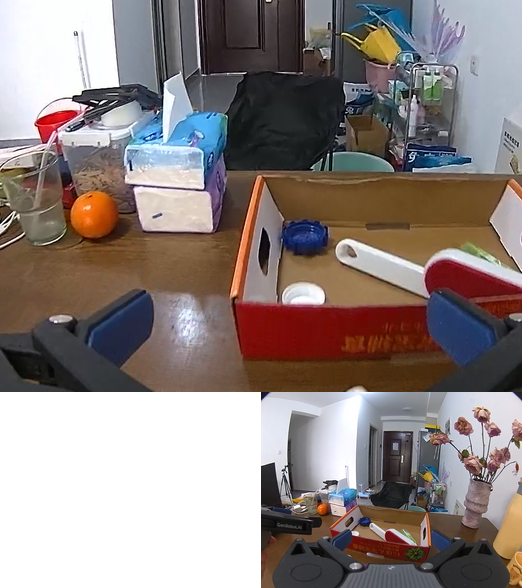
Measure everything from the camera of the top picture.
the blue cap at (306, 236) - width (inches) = 2.1
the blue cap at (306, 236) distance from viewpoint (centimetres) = 50.0
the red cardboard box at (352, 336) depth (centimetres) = 33.5
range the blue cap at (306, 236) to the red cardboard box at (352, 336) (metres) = 0.179
